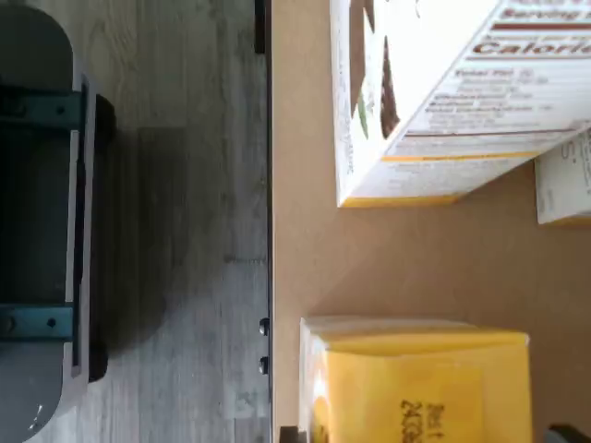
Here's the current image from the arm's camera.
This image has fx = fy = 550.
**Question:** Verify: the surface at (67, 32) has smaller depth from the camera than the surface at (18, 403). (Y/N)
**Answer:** N

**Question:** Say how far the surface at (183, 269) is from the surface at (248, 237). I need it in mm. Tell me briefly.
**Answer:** Best guess: 125 millimeters.

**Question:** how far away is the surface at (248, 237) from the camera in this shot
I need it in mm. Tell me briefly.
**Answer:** 979 millimeters, roughly.

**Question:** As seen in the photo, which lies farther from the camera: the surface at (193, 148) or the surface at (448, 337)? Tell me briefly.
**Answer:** The surface at (193, 148) is more distant.

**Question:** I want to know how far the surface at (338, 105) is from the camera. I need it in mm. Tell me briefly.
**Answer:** Its depth is about 232 millimeters.

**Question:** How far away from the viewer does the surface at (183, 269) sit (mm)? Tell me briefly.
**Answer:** About 965 millimeters.

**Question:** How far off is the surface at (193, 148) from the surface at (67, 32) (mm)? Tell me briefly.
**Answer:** Close to 307 millimeters.

